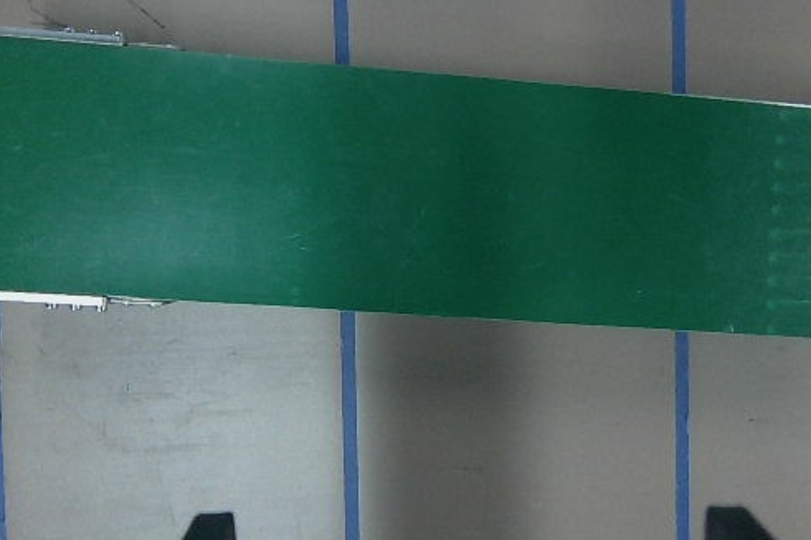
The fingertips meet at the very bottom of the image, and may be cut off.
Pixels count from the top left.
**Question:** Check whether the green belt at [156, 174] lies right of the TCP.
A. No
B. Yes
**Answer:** A

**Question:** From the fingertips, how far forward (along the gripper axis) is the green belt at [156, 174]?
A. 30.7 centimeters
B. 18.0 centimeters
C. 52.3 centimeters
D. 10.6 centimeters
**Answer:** A

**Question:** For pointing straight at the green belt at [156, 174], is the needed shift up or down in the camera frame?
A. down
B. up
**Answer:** B

